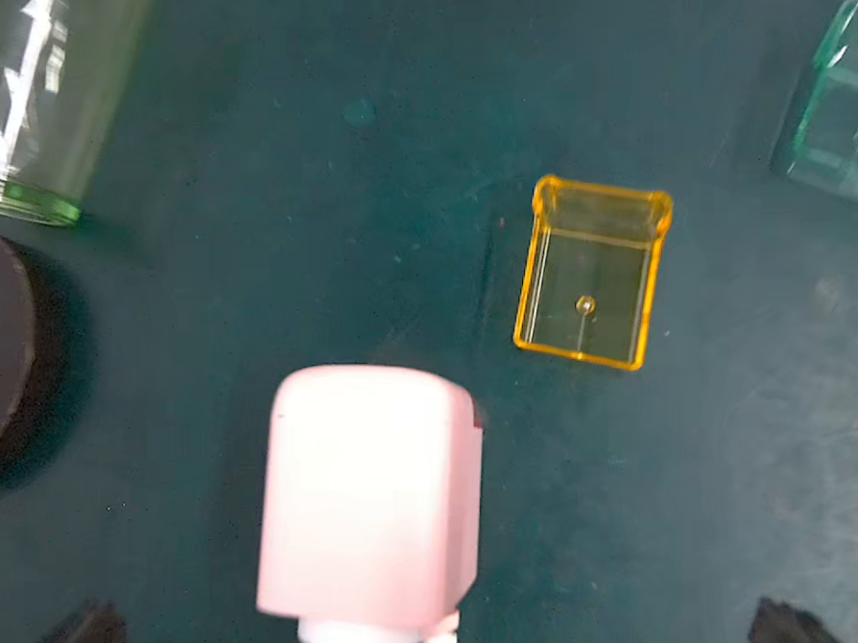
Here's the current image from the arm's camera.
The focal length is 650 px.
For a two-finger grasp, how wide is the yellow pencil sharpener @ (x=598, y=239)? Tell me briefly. The yellow pencil sharpener @ (x=598, y=239) is approximately 5.0 cm in width.
